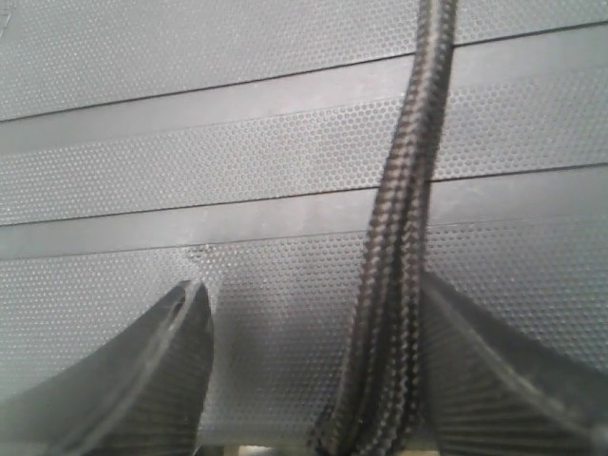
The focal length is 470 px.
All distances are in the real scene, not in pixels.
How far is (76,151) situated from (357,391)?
12.3cm

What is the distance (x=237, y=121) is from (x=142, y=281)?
60mm

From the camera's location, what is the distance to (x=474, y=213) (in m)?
0.13

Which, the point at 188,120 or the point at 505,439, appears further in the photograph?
the point at 188,120

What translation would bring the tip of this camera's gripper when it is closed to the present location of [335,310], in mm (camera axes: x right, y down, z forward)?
(8, -3, 12)

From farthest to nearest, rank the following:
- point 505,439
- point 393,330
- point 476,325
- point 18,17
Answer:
1. point 18,17
2. point 393,330
3. point 476,325
4. point 505,439

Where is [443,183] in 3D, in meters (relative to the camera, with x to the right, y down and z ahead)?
(0.039, -0.006, 0.130)

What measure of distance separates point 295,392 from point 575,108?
10.7 centimetres

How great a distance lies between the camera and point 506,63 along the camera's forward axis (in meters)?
0.13

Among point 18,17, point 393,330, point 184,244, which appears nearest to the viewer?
point 393,330

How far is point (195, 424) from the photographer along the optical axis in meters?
0.10

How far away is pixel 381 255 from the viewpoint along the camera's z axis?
126mm

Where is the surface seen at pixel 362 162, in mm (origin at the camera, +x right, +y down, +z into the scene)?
(18, -13, 137)

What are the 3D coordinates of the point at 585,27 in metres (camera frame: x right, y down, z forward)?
(0.075, -0.048, 0.126)

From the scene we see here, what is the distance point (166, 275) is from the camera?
0.15m

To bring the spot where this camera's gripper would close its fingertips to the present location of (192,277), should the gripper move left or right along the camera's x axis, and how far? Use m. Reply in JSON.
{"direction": "left", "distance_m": 0.036}

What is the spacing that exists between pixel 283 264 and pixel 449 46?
7.9 centimetres

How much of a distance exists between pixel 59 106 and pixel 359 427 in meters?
0.15

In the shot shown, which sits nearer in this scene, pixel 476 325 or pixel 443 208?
pixel 476 325

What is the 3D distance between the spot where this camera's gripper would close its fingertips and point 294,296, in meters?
0.02

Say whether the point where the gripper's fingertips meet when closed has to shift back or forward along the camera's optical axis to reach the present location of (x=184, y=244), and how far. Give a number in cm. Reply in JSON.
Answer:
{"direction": "forward", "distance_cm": 2.8}

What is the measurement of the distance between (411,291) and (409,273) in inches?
0.50

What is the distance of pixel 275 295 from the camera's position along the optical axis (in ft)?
0.45

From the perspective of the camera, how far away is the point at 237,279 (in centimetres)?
14.1

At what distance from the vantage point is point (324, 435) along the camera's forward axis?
12.2 cm

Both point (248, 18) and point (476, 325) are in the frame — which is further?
point (248, 18)

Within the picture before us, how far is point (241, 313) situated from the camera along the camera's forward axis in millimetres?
138
